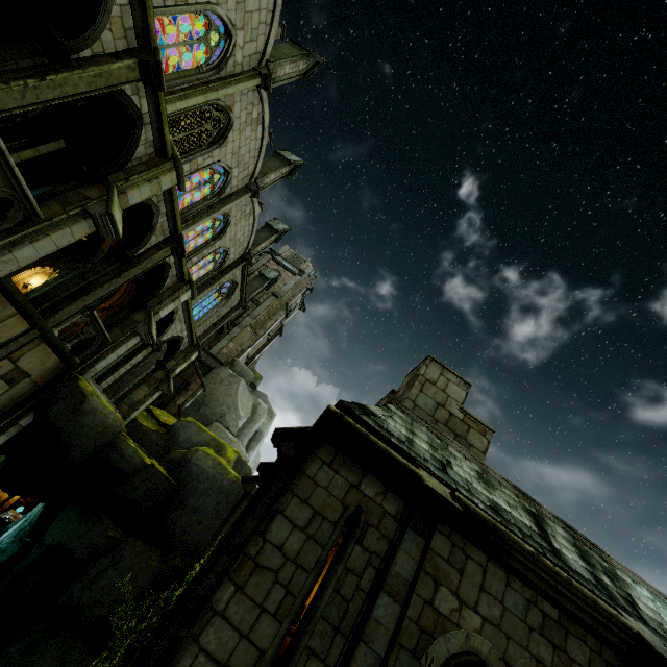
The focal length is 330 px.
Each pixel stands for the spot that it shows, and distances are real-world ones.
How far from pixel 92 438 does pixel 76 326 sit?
6.08 m

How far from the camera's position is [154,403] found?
26062 millimetres

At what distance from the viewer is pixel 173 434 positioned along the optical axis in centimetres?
1905

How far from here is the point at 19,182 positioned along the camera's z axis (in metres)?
7.19

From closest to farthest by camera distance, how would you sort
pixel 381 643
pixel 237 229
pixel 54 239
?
pixel 381 643 → pixel 54 239 → pixel 237 229

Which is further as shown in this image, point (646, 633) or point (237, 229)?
point (237, 229)

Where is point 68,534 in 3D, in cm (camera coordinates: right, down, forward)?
(-1069, 809, 1345)

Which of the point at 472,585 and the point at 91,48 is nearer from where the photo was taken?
the point at 472,585

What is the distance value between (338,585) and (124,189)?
10.7m

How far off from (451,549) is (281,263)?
35220mm

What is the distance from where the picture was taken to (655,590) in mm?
7004

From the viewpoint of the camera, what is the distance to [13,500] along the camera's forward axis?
104 ft

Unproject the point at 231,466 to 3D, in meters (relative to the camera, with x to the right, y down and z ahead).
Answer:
(-5.91, 7.73, 19.41)

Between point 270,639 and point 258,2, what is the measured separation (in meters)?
19.3

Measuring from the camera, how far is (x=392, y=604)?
14.6 feet

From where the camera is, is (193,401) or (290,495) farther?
(193,401)

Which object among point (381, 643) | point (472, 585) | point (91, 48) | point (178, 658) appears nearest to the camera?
point (178, 658)

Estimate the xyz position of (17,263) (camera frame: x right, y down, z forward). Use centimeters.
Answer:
(-740, -165, 780)

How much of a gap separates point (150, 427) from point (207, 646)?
17.0m

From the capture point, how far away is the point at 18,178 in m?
7.09

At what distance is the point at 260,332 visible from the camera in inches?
1315

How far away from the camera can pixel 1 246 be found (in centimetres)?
745

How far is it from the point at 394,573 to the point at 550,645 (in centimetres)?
244
